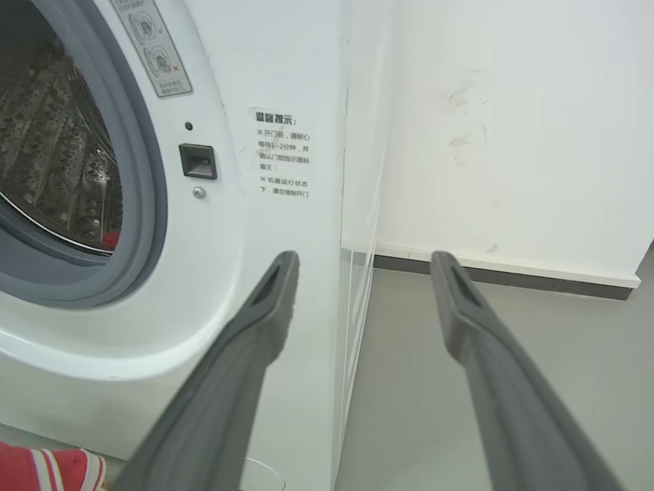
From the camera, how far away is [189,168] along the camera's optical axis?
23.5 centimetres

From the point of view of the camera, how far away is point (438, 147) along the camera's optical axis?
74.1cm

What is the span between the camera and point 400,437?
0.547 m

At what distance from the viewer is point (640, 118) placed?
0.608 metres

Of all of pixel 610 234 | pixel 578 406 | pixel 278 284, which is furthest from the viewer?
pixel 610 234

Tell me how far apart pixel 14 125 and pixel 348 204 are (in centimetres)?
52.3

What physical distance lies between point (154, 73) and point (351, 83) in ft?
0.397

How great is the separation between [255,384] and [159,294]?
10.67 inches

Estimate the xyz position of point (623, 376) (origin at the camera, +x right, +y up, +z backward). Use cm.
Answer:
(60.7, -27.0, -62.3)

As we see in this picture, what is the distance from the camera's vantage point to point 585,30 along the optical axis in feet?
1.850

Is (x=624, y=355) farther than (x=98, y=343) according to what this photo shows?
Yes

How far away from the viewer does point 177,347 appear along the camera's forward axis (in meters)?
0.335

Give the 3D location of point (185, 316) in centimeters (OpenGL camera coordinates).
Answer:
(-12.7, -6.3, -31.7)

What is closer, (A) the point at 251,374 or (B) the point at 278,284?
(A) the point at 251,374

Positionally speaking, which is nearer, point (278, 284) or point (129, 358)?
point (278, 284)

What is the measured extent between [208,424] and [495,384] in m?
0.057

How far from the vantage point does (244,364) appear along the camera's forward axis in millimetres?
75

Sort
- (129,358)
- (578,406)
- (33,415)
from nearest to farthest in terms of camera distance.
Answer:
(129,358)
(33,415)
(578,406)

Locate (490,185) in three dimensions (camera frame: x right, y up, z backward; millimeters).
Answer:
(381, 140, -753)

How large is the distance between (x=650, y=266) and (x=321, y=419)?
116.8 centimetres

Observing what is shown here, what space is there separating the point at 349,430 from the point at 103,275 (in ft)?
1.449

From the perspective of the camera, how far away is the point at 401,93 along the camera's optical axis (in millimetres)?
689

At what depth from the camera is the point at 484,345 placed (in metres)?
0.075
